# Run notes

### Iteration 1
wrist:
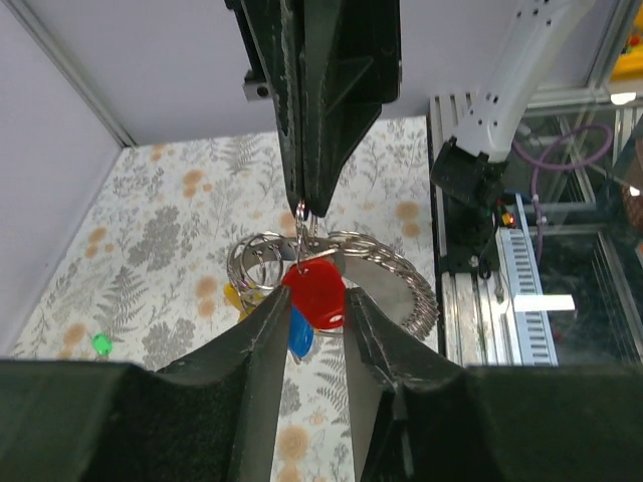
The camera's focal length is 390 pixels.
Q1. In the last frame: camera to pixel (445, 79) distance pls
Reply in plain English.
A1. The estimated depth of pixel (445, 79) from the camera is 0.764 m.


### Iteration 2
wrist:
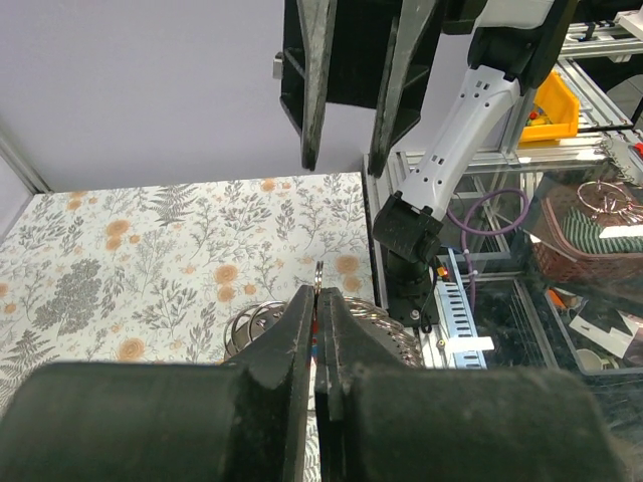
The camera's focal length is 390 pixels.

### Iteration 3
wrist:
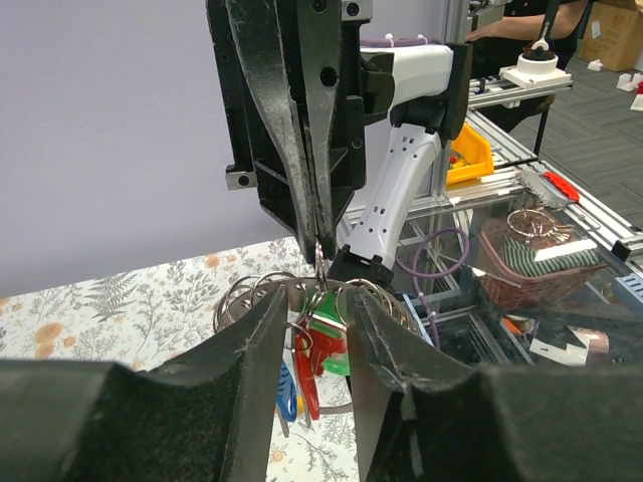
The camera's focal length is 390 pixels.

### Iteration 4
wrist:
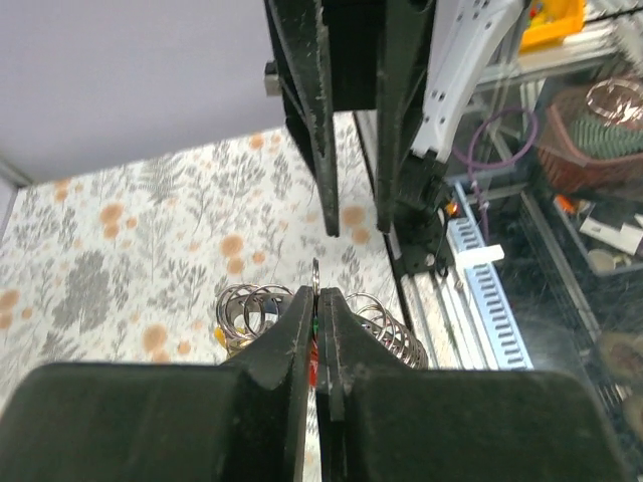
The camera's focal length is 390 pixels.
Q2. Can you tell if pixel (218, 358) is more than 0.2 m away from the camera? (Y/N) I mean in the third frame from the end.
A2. Y.

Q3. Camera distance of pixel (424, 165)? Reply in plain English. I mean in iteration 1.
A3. The distance from the camera to pixel (424, 165) is 0.698 m.

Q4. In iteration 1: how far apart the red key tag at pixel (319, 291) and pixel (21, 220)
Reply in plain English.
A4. As the crow flies, the red key tag at pixel (319, 291) to pixel (21, 220) is 0.792 m.

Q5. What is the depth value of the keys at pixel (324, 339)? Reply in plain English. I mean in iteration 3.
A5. The camera is separated from the keys at pixel (324, 339) by 0.163 m.

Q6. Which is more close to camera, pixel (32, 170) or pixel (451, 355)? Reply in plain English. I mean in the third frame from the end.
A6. In the depth comparison of pixel (32, 170) and pixel (451, 355), the closer one is pixel (451, 355).

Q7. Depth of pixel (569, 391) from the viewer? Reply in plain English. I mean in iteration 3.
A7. The depth of pixel (569, 391) is 0.032 m.

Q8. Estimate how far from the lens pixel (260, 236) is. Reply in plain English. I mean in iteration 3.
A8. From the lens, pixel (260, 236) is about 0.856 m away.

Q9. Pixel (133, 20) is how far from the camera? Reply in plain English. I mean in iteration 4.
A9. The depth of pixel (133, 20) is 0.602 m.

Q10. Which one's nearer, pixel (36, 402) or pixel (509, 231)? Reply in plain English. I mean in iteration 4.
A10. Between pixel (36, 402) and pixel (509, 231), the lens is nearest to pixel (36, 402).

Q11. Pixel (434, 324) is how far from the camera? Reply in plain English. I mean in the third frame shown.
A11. The camera sees pixel (434, 324) at a depth of 0.607 m.

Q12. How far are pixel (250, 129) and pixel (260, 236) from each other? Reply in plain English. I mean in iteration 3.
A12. Pixel (250, 129) and pixel (260, 236) sit about 0.670 m from each other.

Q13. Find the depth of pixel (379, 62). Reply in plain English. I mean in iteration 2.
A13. From the lens, pixel (379, 62) is about 0.187 m away.

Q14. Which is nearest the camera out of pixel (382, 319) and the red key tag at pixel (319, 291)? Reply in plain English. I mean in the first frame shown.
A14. Of the two, pixel (382, 319) and the red key tag at pixel (319, 291), the one nearest the camera is pixel (382, 319).

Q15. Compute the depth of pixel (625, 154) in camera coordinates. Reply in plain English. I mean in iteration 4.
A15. From the lens, pixel (625, 154) is about 0.599 m away.

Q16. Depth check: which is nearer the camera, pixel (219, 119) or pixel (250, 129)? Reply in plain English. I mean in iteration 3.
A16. In the comparison between pixel (219, 119) and pixel (250, 129), the closer to the camera is pixel (250, 129).

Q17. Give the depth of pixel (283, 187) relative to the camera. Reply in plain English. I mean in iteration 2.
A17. The depth at pixel (283, 187) is 0.792 m.

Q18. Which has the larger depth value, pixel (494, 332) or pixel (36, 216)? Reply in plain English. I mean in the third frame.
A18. Of pixel (494, 332) and pixel (36, 216), the more distant from the viewpoint is pixel (36, 216).

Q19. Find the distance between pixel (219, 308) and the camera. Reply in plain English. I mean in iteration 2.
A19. Pixel (219, 308) is at a depth of 0.613 m.

